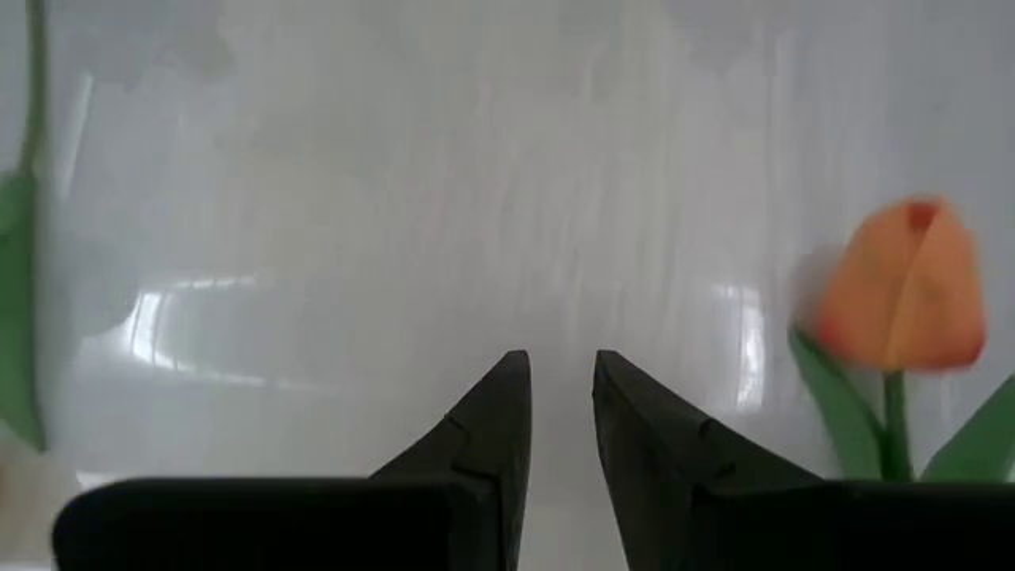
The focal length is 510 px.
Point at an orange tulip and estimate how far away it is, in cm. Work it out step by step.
Position in the image: (900, 310)
Opposite edges: (896, 204), (902, 369)
Size in pixels = √((902 - 896)² + (369 - 204)²) = 165 px
Physical size ≈ 4.0 cm
Distance = focal length × physical size / size in pixels = 510 × 4.0 / 165 = 12.4 cm
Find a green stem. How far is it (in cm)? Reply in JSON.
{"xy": [896, 433], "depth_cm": 13.5}
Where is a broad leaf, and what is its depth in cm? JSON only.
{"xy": [850, 422], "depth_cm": 14.1}
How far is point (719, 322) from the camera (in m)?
0.16
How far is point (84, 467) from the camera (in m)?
0.19
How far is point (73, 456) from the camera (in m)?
0.20
